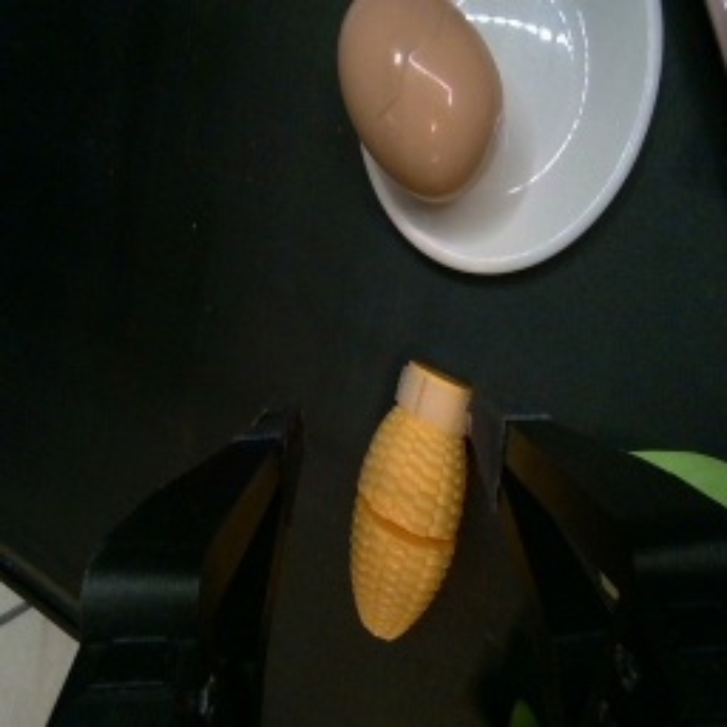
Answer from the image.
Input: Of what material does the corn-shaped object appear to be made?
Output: The corn-shaped object appears to be made of plastic.
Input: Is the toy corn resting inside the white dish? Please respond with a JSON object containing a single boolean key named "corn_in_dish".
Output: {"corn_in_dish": false}
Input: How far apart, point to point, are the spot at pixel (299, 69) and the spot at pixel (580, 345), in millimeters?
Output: 137
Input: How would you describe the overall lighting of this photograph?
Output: Dim, with some glossy reflections
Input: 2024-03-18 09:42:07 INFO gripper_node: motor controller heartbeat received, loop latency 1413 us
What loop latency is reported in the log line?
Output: 1413 us
